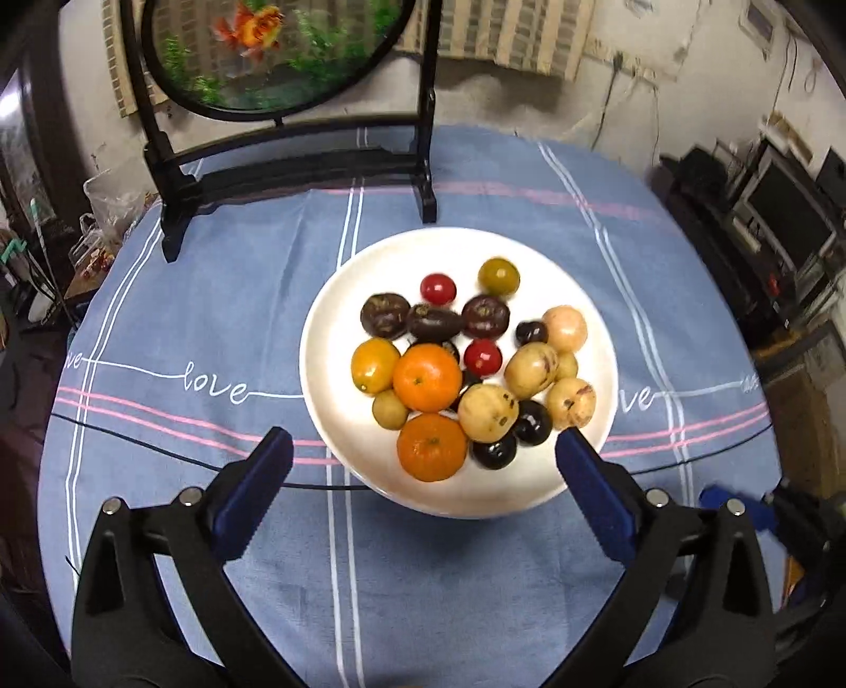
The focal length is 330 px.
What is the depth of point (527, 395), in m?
0.227
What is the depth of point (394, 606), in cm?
16.8
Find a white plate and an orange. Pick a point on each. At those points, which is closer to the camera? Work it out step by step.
White plate: at (395, 263), depth ≈ 29.8 cm
Orange: at (430, 443), depth ≈ 19.0 cm
Depths: 19.0 < 29.8
Closer: orange
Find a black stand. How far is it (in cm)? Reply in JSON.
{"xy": [183, 194], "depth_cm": 31.9}
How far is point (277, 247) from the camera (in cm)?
32.4
